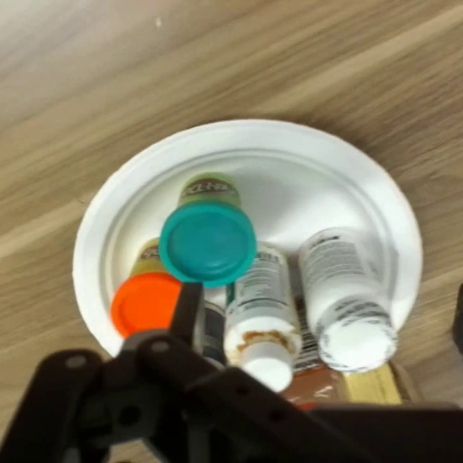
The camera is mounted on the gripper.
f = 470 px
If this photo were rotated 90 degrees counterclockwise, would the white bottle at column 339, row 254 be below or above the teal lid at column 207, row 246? above
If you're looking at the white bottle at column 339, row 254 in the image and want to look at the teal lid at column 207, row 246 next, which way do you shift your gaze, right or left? left
